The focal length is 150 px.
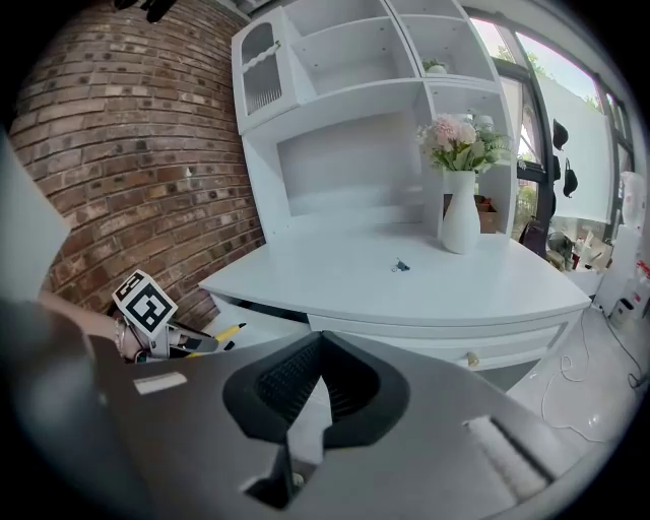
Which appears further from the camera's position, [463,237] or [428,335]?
[463,237]

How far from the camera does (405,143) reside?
0.59 m

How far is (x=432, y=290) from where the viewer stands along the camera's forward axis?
0.748 ft

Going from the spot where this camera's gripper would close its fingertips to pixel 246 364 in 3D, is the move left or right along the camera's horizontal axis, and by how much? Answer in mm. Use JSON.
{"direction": "left", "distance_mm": 31}

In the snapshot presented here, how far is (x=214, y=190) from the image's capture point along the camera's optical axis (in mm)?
554

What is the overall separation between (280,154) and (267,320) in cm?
89.4

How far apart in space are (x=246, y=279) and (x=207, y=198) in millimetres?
439

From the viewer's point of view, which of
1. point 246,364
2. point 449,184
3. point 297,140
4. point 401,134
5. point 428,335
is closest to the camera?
point 246,364

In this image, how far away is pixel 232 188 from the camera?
63.8 centimetres

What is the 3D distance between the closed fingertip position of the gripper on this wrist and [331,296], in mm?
166

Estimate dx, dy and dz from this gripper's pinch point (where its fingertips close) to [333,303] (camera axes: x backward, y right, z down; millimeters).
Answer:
(-146, 23, 25)

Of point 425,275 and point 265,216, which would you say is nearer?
point 425,275

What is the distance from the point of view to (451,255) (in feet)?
1.04

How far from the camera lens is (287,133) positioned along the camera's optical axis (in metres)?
0.61

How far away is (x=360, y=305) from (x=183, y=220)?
25.60 inches

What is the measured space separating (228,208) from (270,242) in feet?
0.85

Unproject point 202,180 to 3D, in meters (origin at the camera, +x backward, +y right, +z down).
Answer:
(-0.493, -0.500, -0.317)

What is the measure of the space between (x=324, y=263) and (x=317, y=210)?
22.29 inches

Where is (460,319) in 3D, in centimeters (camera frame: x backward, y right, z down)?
(-16.3, 19.2, 8.8)

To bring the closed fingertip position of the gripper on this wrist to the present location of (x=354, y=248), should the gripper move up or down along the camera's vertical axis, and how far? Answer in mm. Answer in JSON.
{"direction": "up", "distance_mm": 80}

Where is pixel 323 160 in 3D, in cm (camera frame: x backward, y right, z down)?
(-75.2, -0.2, -52.3)

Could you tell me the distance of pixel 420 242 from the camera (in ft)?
1.40

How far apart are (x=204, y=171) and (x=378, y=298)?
77.3 centimetres

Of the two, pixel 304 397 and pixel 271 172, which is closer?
pixel 304 397

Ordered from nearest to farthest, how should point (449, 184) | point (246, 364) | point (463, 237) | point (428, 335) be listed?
point (246, 364), point (428, 335), point (463, 237), point (449, 184)

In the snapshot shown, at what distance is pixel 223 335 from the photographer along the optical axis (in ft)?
0.90

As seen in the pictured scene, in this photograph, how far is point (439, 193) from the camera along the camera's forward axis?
0.39 meters
